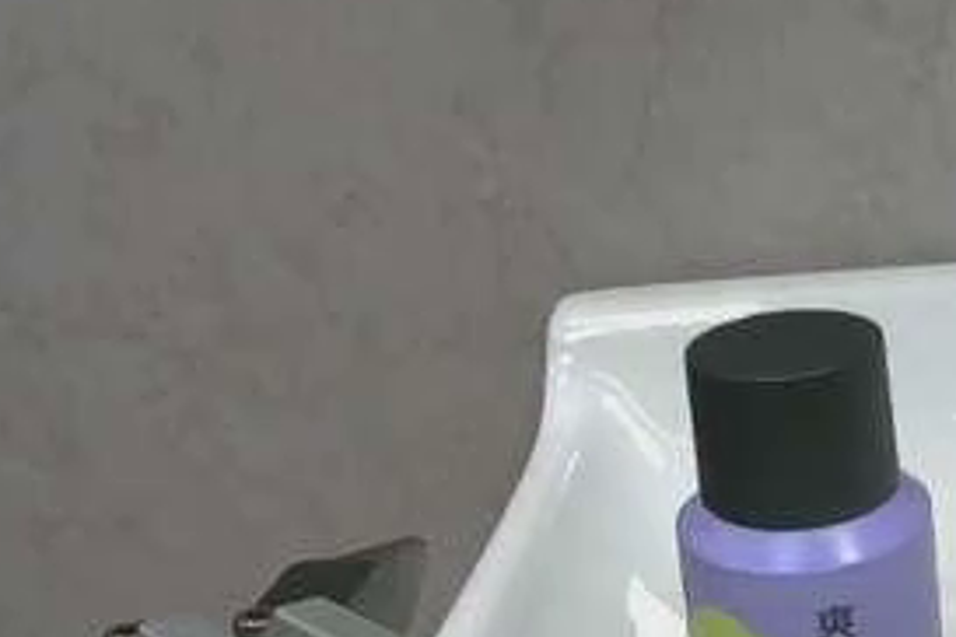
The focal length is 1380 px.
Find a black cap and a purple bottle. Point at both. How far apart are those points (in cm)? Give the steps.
Black cap: pixel (786, 383), depth: about 21.6 cm
Purple bottle: pixel (807, 540), depth: about 21.6 cm
Offset across the image: about 2.5 cm
Depth offset = 21.6 - 21.6 = 0.0 cm
Distance = sqrt(offset across the image^2 + depth offset^2) = sqrt(2.5^2 + 0.0^2) = 2.5 cm
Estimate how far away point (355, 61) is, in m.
0.437
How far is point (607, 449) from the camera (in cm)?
39.8
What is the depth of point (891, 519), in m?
0.221
